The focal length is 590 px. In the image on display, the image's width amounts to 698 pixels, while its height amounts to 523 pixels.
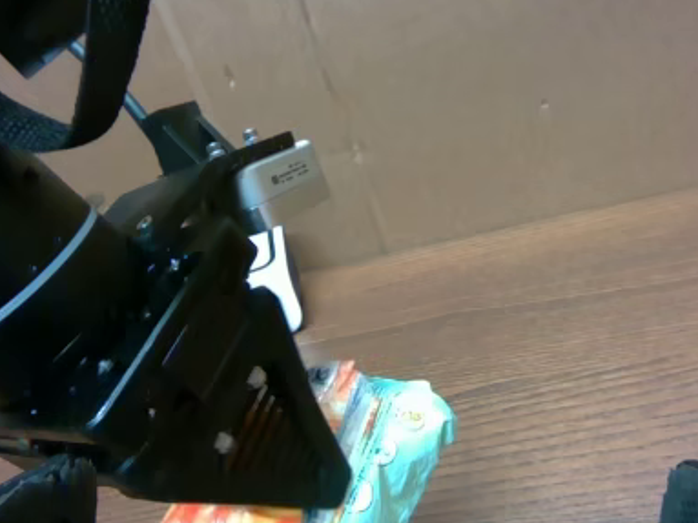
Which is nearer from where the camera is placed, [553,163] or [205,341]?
[205,341]

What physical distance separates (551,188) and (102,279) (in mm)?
522

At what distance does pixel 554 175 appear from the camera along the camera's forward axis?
1.908ft

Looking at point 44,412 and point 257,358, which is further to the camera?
point 257,358

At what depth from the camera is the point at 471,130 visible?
22.82 inches

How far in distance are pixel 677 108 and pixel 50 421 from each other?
0.57 meters

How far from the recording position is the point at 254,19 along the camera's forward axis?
1.890 ft

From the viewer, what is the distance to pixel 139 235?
0.551ft

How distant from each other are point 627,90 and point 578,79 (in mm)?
46

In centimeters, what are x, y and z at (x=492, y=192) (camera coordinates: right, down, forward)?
(14.9, -7.1, 60.4)

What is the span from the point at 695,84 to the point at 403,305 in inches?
13.02

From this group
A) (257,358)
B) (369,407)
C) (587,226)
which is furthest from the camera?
(587,226)

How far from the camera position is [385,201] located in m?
0.64

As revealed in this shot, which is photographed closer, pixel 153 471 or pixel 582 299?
pixel 153 471

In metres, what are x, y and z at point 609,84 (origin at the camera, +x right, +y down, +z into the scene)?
(0.240, -0.163, 0.532)

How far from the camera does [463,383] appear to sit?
41.1cm

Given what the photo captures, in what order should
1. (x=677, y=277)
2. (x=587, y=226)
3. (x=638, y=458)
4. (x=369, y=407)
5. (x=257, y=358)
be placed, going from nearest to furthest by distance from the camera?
(x=257, y=358) → (x=369, y=407) → (x=638, y=458) → (x=677, y=277) → (x=587, y=226)

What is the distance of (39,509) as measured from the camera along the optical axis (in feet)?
0.27

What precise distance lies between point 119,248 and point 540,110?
490mm

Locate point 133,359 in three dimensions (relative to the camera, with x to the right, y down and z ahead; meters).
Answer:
(-0.049, 0.023, 0.139)

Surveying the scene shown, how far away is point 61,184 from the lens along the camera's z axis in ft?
0.48

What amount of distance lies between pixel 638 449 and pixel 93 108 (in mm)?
310

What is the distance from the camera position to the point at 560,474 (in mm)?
313
